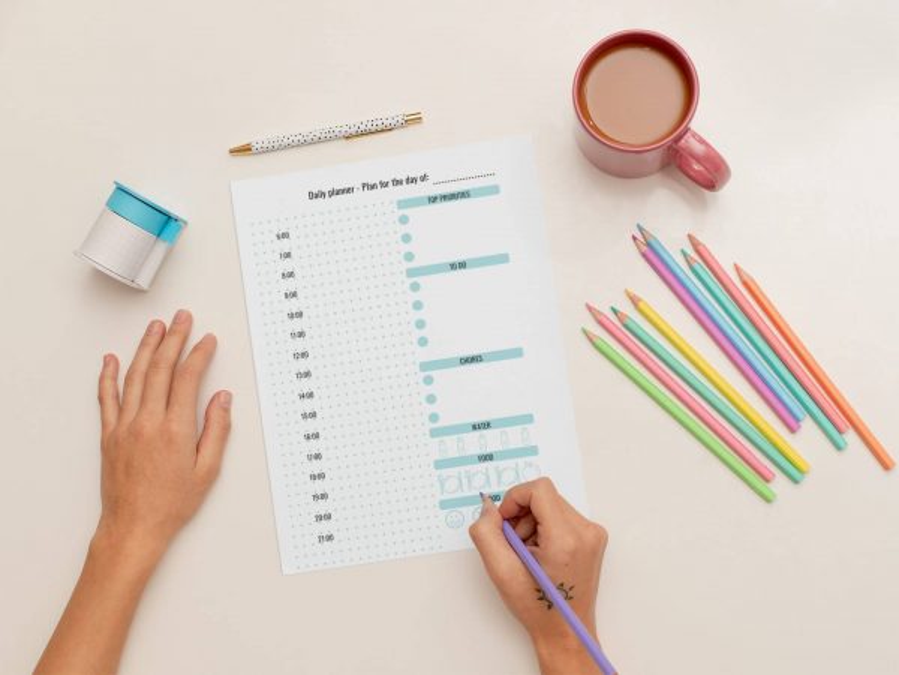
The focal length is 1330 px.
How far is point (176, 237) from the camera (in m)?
0.953
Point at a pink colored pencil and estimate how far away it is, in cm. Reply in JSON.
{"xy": [769, 335], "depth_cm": 92.9}
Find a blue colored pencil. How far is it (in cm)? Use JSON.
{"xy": [727, 332], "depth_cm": 92.9}
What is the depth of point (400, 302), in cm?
94.9
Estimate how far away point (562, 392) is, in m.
0.936
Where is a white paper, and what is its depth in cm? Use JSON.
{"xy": [403, 350], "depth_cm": 94.8}
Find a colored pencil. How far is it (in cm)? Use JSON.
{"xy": [817, 371], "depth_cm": 92.5}
